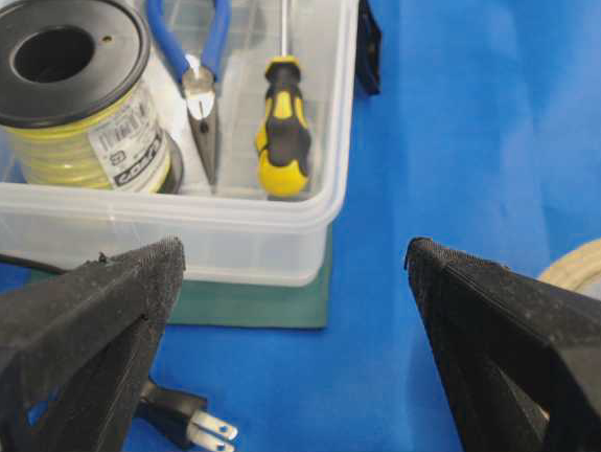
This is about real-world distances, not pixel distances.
1. Please compute the straight-line distance between pixel (304, 313) and pixel (279, 233). A rough figure will do.
0.07 m
2. please estimate depth for pixel (279, 233)
A rough figure will do.
0.26 m
3. I'm wondering how far pixel (466, 329) is from pixel (6, 394). A rough figure will do.
0.08 m
